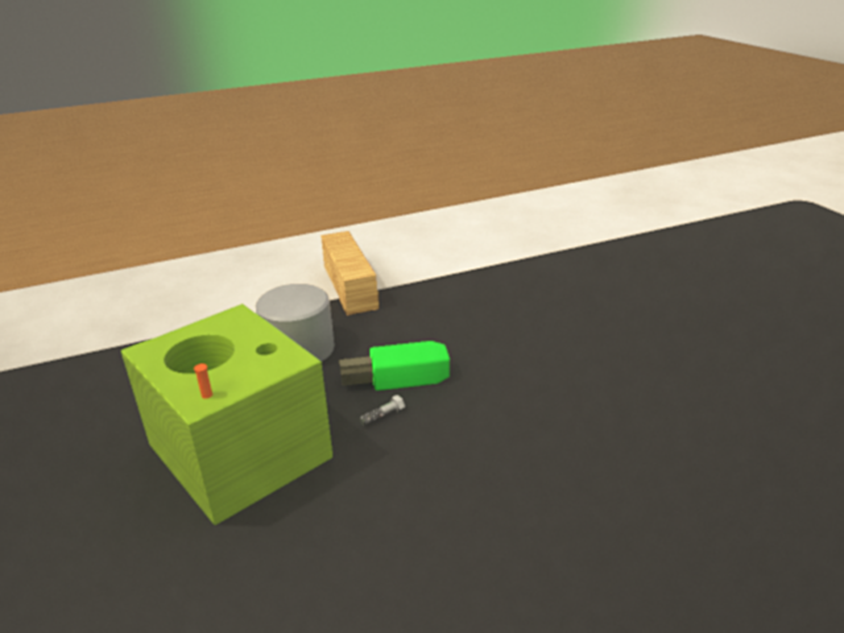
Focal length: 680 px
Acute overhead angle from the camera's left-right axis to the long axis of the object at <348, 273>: 71°
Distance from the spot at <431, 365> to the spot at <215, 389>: 107 mm
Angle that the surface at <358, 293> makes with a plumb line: 0°
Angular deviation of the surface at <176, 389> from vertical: 90°
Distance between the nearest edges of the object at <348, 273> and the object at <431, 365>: 55 mm
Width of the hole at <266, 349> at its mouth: 9 mm
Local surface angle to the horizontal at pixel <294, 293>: 0°
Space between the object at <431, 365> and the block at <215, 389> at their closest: 29 mm
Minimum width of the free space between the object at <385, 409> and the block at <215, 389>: 20 mm
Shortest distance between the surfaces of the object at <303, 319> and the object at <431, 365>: 17 mm
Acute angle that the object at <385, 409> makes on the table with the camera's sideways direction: 37°
